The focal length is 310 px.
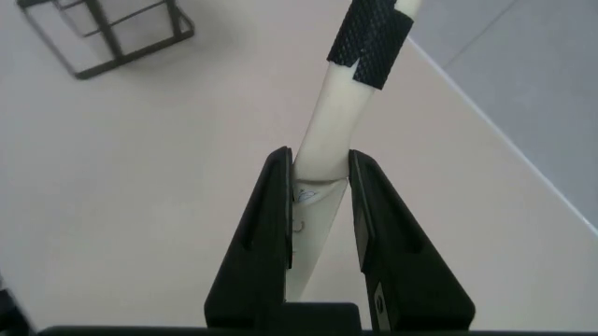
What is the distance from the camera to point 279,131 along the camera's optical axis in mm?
399

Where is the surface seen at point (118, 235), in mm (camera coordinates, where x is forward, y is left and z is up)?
(296, 174, -66)

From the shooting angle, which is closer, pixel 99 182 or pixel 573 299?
pixel 99 182

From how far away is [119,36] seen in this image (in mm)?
382

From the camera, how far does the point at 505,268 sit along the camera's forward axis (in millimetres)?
416

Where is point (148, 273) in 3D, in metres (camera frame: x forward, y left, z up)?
(0.291, 0.142, -0.101)

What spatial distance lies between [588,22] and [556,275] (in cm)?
33.9

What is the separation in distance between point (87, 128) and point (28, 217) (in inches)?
4.05

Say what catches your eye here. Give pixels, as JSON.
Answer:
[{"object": "utensil", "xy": [346, 103]}]

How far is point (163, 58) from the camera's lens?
39.1cm

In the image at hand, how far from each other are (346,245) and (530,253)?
0.29m

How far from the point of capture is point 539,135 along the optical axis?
436 mm

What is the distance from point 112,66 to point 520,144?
57.8 centimetres

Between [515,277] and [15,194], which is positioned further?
[515,277]

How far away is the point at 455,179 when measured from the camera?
456 millimetres

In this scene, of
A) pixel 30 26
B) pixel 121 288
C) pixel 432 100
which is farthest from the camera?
pixel 432 100

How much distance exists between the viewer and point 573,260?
457 mm

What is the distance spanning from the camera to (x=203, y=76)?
0.40m
